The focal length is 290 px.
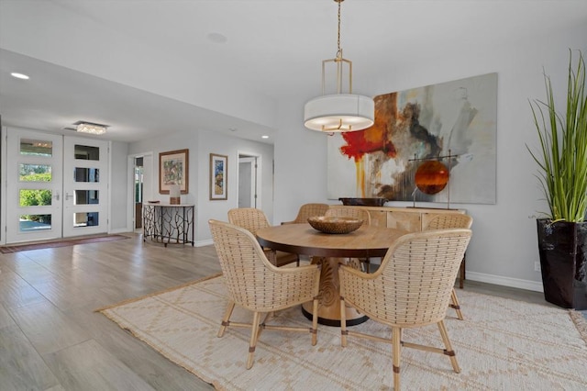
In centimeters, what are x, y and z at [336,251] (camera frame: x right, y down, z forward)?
(25, 33, 175)

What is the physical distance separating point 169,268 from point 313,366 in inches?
111

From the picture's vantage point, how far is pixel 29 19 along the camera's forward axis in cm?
245

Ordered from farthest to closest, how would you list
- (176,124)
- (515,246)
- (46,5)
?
(176,124) > (515,246) > (46,5)

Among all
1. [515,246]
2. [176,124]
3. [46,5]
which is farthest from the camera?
[176,124]

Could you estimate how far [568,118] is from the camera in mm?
2582

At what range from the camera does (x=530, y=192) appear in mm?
3117

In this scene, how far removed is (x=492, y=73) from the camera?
10.8 feet

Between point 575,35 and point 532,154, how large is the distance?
4.00 feet

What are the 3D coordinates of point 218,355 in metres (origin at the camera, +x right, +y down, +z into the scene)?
(-0.48, 1.02, 1.86)

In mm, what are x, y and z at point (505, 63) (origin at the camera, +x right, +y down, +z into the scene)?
(2353, -1459, 3250)

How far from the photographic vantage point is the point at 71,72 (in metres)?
2.75

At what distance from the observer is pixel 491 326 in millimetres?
2273

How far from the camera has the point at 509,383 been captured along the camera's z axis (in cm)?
160

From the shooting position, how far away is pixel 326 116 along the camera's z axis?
2199mm

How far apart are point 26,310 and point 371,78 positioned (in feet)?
15.0

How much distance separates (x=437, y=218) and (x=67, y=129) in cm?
679

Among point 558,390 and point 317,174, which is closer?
point 558,390

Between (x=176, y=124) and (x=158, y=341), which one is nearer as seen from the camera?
(x=158, y=341)

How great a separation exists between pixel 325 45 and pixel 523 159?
248 cm

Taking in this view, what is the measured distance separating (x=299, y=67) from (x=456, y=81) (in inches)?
75.8

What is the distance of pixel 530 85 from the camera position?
10.2 feet

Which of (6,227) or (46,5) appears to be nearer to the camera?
(46,5)
